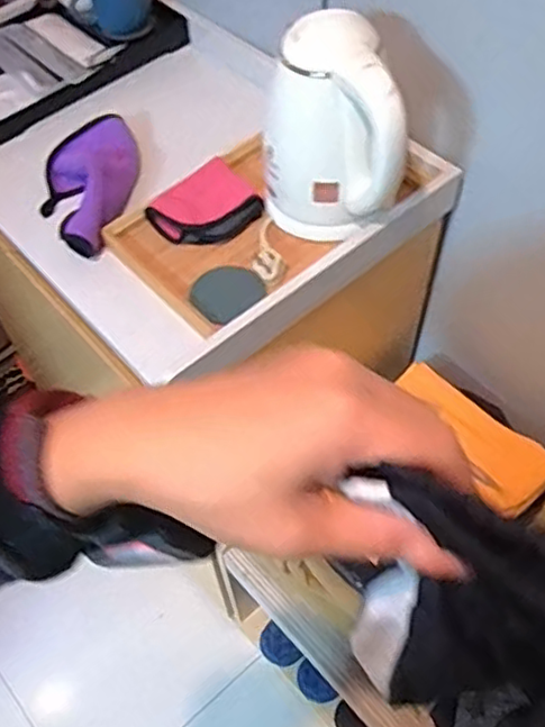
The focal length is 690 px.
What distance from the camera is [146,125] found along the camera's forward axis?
3.206 feet

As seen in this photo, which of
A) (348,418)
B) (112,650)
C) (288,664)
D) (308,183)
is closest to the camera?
(348,418)

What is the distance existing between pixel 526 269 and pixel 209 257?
37.4cm

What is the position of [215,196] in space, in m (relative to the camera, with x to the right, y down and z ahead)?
(-0.067, -0.193, 0.815)

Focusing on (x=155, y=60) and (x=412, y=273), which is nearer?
(x=412, y=273)

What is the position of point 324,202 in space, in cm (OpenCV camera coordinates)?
(5.4, -17.0, 75.2)

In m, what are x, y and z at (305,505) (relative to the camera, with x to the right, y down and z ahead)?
(0.011, 0.048, 0.233)

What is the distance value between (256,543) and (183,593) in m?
1.24

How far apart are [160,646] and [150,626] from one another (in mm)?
44

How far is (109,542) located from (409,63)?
0.64 meters

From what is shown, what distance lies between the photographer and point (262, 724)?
4.058ft

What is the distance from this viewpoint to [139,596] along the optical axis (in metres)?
1.39

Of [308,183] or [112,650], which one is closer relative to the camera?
[308,183]

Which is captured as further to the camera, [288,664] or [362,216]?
[288,664]

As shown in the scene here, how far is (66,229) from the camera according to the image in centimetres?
79.9

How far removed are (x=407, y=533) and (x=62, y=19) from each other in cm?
107.9

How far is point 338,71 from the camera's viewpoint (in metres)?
0.68

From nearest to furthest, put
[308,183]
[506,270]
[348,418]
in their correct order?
[348,418] → [308,183] → [506,270]

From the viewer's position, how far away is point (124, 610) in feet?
4.51

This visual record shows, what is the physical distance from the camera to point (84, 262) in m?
0.80

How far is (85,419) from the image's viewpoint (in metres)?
0.26

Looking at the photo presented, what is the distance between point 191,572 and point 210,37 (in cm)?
97.9

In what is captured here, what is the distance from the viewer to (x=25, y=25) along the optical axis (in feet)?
3.52
